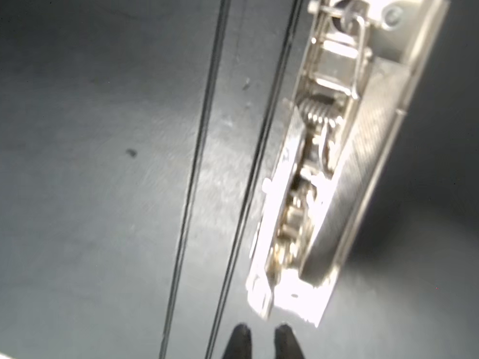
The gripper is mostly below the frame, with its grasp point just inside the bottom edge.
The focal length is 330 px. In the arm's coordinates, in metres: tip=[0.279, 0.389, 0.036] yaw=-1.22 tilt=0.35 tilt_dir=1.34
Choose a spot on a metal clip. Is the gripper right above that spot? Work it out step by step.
Metal clip: at (378, 19)
Spot straight below the gripper: (280, 295)
Error right in the picture ≈ 0.026 m
Error up in the picture ≈ 0.084 m
Picture right, in the arm's axes = (cos(yaw), sin(yaw)) = (cos(-1.22), sin(-1.22)) = (0.344, -0.939)
Picture up, in the arm's axes = (-sin(yaw), cos(yaw)) = (0.939, 0.344)
Move = error right × picture right + error up × picture up = 0.026 × (0.344, -0.939) + 0.084 × (0.939, 0.344) = (0.088, 0.004) m
Target = tip + move = (0.279, 0.389) + (0.088, 0.004) = (0.367, 0.393) m
Length of the move = √(0.088² + 0.004²) = 0.088 m
Lined up (within 0.02 m)? 0.088 ≥ 0.02, so no
